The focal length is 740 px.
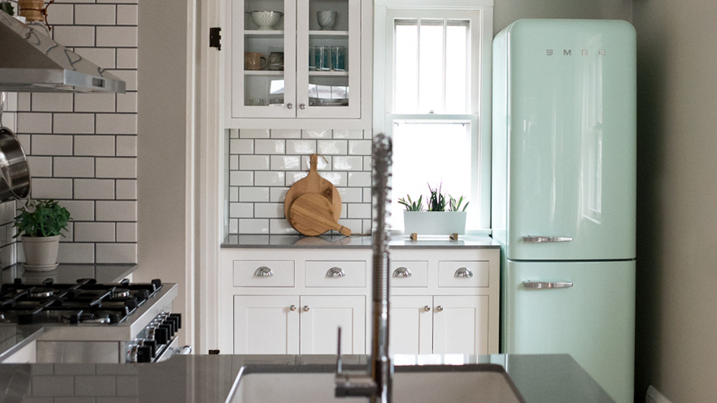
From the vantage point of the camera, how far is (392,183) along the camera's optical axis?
4191 millimetres

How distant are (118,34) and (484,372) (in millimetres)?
2061

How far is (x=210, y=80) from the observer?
357 centimetres

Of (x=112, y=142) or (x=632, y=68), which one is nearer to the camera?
(x=112, y=142)

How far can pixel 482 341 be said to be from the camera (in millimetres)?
3588

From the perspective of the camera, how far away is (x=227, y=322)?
358 cm

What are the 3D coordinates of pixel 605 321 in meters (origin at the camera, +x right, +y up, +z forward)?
(1.16, -0.56, 3.48)

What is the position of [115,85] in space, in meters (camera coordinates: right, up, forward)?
(-0.79, 0.38, 2.41)

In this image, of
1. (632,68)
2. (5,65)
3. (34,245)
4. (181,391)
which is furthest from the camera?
(632,68)

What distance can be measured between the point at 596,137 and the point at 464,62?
0.97 m

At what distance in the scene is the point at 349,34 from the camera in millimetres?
3734

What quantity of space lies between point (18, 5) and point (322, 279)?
5.74ft

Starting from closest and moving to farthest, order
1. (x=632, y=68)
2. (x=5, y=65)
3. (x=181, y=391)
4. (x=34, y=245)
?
1. (x=181, y=391)
2. (x=5, y=65)
3. (x=34, y=245)
4. (x=632, y=68)

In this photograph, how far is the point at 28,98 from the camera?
9.43 ft

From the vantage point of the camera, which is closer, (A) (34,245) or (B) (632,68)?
(A) (34,245)

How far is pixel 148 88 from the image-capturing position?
2895mm

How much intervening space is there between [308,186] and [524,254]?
4.16ft

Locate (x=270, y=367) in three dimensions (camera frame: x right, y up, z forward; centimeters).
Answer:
(-18, -34, 152)

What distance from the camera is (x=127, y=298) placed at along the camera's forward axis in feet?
7.21

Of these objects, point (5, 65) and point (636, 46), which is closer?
point (5, 65)

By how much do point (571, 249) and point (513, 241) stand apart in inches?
10.6

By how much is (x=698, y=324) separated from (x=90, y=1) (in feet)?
9.33

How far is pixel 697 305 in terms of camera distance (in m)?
3.21
